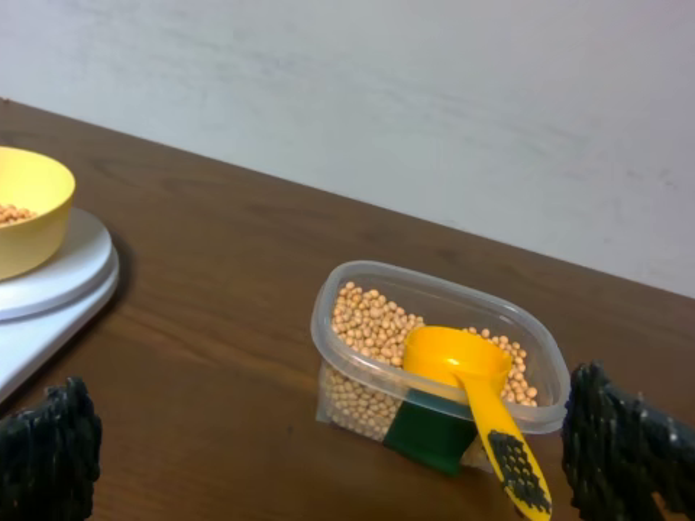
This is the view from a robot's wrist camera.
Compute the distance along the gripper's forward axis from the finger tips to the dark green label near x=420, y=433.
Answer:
13.9 cm
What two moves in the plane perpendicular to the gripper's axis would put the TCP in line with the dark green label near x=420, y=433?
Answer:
right by 5.8 cm; down by 13.9 cm
